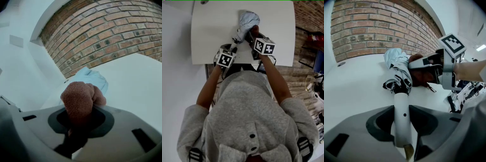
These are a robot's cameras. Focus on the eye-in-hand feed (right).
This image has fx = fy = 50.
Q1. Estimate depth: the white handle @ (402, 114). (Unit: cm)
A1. 8.3 centimeters

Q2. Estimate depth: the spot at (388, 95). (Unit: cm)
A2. 13.3 centimeters

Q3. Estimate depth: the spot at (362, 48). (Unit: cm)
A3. 26.7 centimeters

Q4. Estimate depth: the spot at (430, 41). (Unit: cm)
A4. 71.1 centimeters

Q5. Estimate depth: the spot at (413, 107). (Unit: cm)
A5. 8.2 centimeters

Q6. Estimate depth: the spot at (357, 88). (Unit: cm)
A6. 11.4 centimeters

